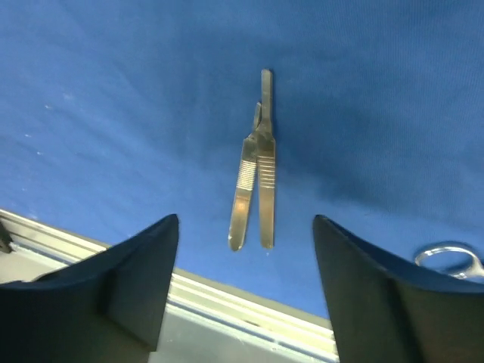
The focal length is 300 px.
### hand lined up w/ the thin silver tweezer at (259,144) to within 10 mm?
no

### Say whether the thin silver instrument at (473,268) is less than 300 mm from the pincer tips.
yes

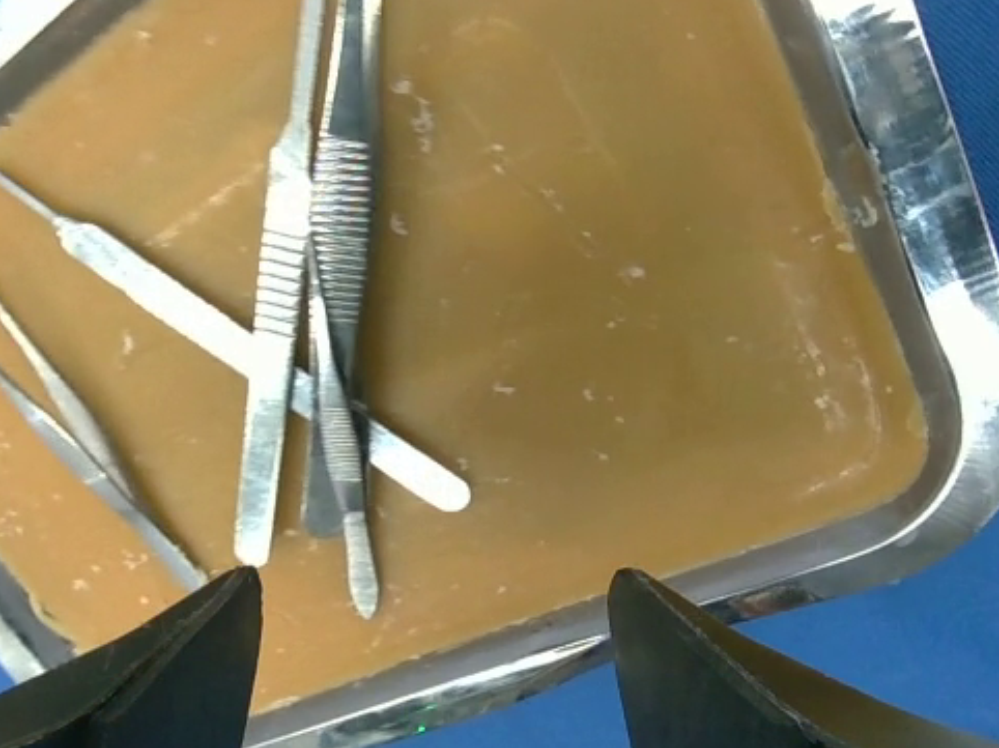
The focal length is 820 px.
### hand lined up w/ the thin silver tweezer at (284,245) to within 20 mm?
no

### Say whether the tray at (850,38) is less than 280 mm from the pincer tips.
yes

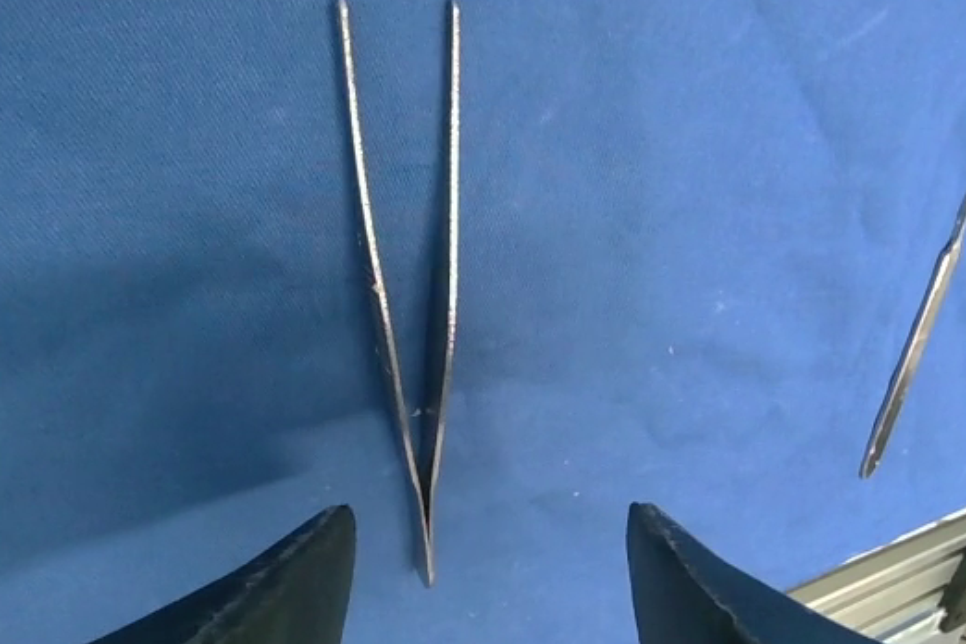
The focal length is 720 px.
### hand lined up w/ the thin silver tweezer at (422,459) to within 13 mm?
no

### Say whether the thin silver instrument at (946,265) is less than 100 mm from the pincer tips.
no

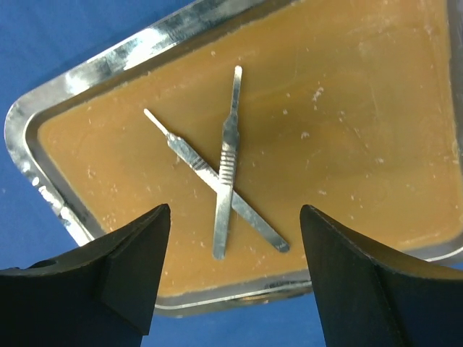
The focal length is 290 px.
### hand lined up w/ the thin silver instrument at (230,135) to within 40 mm?
yes

